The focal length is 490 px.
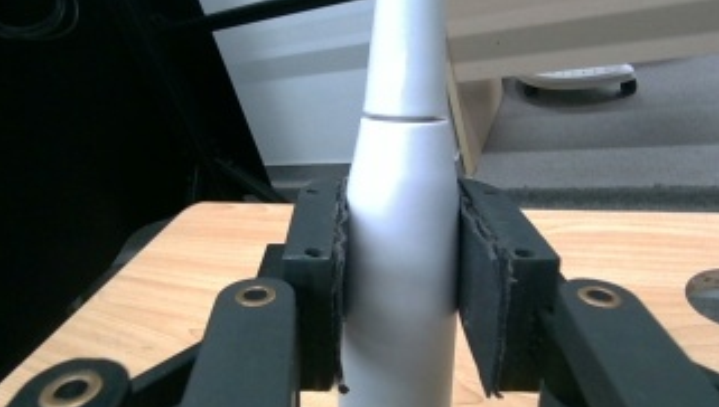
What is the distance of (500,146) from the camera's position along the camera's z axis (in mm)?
1603

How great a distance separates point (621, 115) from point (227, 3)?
1.29 meters

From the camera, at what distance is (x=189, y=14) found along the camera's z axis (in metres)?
1.34

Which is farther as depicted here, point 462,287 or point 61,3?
point 61,3

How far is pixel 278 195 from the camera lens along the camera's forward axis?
160.2 cm

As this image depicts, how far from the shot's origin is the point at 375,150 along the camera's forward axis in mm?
90

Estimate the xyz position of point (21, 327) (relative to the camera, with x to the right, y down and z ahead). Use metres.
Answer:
(-0.788, 0.290, 1.129)

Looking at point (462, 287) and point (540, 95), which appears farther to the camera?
point (540, 95)

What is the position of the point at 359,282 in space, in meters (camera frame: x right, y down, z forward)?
(0.000, 0.015, 0.093)

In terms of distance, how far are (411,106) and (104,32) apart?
1.43 metres

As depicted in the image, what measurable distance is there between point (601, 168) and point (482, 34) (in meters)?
0.50

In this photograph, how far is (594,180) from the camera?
1.33 meters

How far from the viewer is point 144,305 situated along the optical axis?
0.47 m

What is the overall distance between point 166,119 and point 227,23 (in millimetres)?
365

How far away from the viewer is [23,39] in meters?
1.09

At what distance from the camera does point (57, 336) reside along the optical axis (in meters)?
0.47

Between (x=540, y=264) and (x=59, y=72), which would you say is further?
(x=59, y=72)

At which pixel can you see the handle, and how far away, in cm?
(402,256), 9.0 cm
